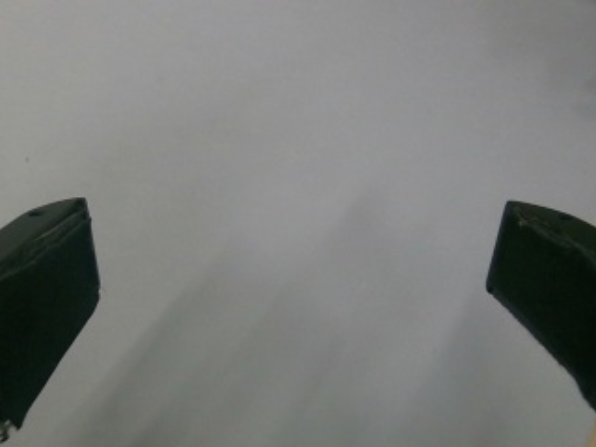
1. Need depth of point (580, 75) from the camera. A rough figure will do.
about 20 cm
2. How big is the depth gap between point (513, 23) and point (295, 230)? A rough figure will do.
about 7 cm
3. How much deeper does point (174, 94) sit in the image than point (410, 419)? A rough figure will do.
about 5 cm
